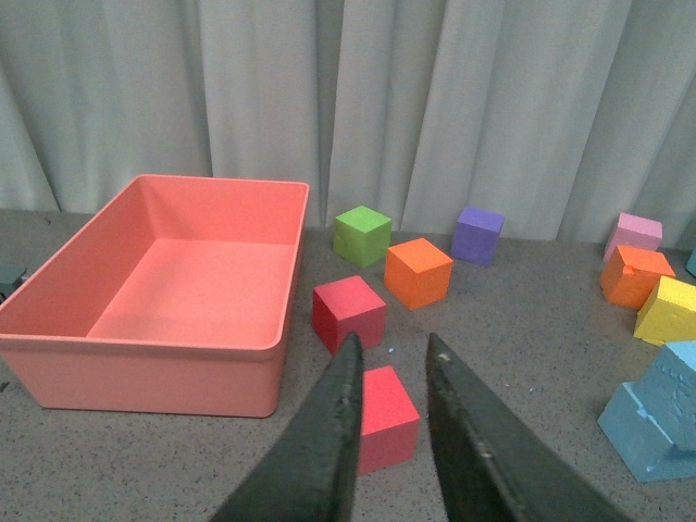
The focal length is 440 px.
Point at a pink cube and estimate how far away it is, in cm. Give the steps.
Pixel: (389, 413)
Opposite edges: (387, 465), (393, 370)
Span in pixels = √((393 − 387)² + (465 − 370)²) = 95 px
Physical span ≈ 8.1 cm
Depth = focal length × physical span / span in pixels = 440 × 8.1 / 95 = 37.5 cm
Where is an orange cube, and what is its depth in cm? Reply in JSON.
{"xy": [419, 269], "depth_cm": 53.7}
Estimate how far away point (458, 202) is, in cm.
70.1
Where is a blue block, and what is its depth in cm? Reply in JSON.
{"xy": [646, 448], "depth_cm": 37.1}
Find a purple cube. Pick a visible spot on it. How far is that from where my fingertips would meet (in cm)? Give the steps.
Where the fingertips would meet: pixel (391, 346), depth ≈ 10.2 cm
Purple cube: pixel (476, 233), depth ≈ 64.1 cm
Forward = object depth − fingertip depth = 64.1 − 10.2 = 53.9 cm
Right of the fingertips ≈ 18.1 cm
Down from the fingertips ≈ -6.9 cm
Total distance = √(forward² + right² + down²) = √(53.9² + 18.1² + (-6.9)²) = 57.3 cm
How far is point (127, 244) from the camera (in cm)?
58.4
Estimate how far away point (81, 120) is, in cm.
67.1
